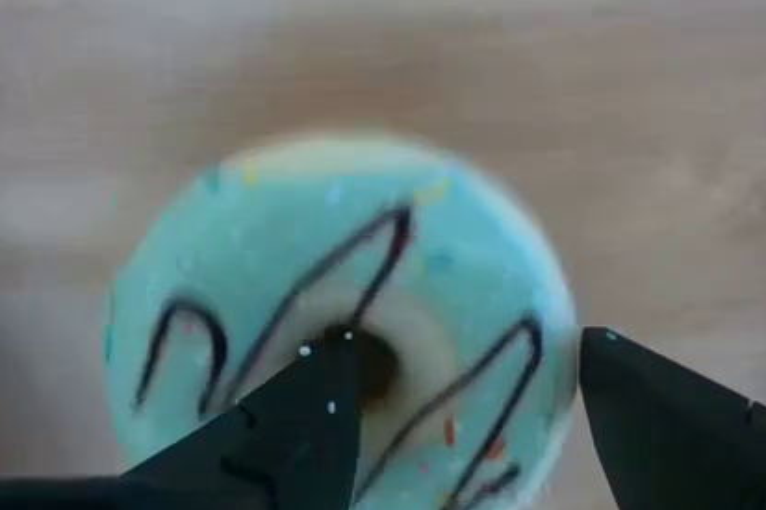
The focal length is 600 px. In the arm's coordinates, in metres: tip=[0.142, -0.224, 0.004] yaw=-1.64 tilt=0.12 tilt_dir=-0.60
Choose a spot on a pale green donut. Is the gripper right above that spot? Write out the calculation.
Pale green donut: at (444, 293)
Going straight down, the gripper lands at: (469, 350)
Error right in the image ≈ -0.006 m
Error up in the image ≈ 0.015 m
Image right, in the arm's axes = (cos(yaw), sin(yaw)) = (cos(-1.64), sin(-1.64)) = (-0.069, -0.998)
Image up, in the arm's axes = (-sin(yaw), cos(yaw)) = (0.998, -0.069)
Move = error right × image right + error up × image up = -0.006 × (-0.069, -0.998) + 0.015 × (0.998, -0.069) = (0.015, 0.005) m
Goal = tip + move = (0.142, -0.224) + (0.015, 0.005) = (0.157, -0.219) m
Length of the move = √(0.015² + 0.005²) = 0.016 m
Lined up (within 0.02 m)? 0.016 < 0.02, so yes
